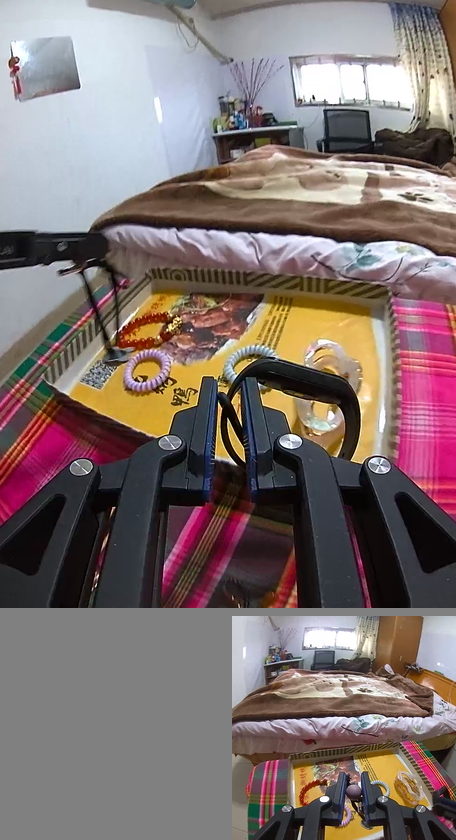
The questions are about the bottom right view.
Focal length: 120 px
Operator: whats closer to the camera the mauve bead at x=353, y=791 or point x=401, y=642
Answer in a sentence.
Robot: The mauve bead at x=353, y=791 is nearer the lens.
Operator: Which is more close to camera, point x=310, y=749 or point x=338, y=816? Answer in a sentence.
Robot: The nearer one is point x=338, y=816.
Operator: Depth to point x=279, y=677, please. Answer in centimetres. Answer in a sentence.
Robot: Point x=279, y=677 sits about 128.8 cm away.
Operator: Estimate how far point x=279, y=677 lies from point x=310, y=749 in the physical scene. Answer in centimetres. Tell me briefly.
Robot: Approximately 119.3 cm.
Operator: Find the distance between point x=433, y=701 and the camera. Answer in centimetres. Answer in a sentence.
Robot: Its depth is about 104.8 cm.
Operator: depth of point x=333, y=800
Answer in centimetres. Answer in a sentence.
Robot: It's about 7.7 cm away.
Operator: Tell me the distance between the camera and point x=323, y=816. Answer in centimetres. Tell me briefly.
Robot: 6.2 cm.
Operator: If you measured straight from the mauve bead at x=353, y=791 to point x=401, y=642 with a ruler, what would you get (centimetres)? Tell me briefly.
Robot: Looks like 236.5 cm.
